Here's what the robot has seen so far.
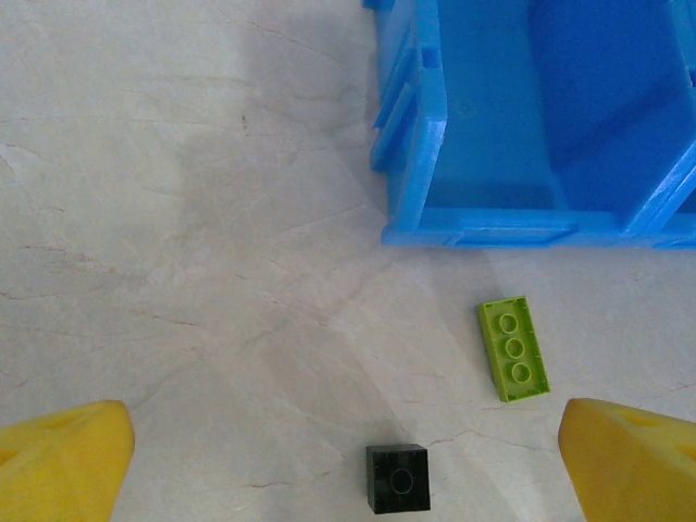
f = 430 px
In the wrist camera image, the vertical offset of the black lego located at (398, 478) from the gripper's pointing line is 5.5 inches down.
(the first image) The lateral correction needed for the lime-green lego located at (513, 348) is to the right.
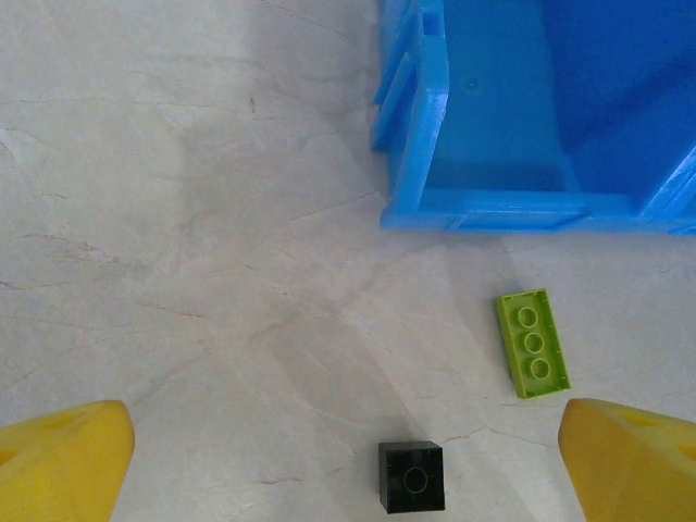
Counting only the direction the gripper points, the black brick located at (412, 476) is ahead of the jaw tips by 3.4 inches.
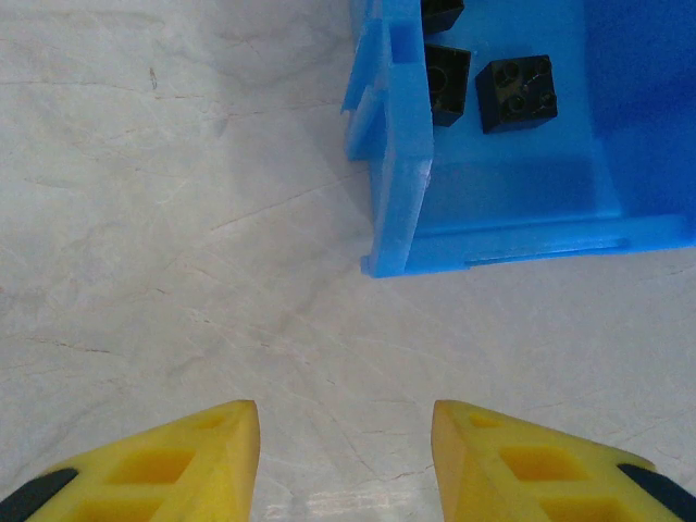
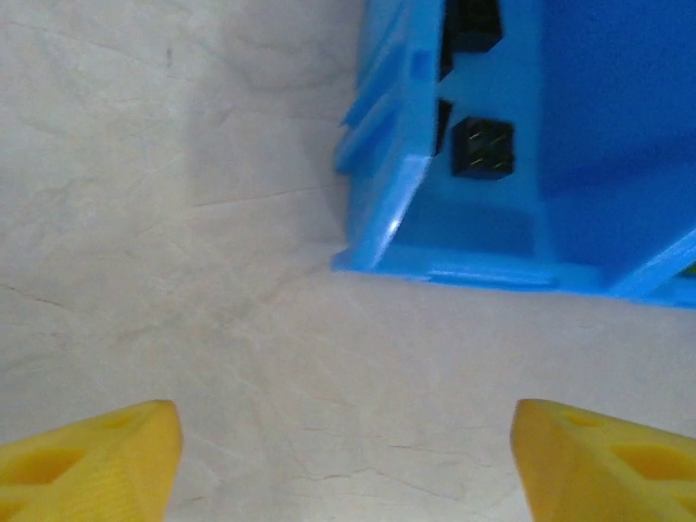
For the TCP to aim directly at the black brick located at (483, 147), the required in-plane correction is 3.3 inches right and 0.9 inches up.
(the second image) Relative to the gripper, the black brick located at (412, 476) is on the right.
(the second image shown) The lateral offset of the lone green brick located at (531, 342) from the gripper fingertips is 4.7 inches right.
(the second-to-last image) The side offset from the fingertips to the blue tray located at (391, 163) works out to 0.5 inches right.
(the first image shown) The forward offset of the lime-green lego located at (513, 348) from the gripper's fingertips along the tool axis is 6.2 inches.
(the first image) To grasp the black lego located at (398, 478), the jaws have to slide right.
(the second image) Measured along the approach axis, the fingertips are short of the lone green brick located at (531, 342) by 5.9 inches.
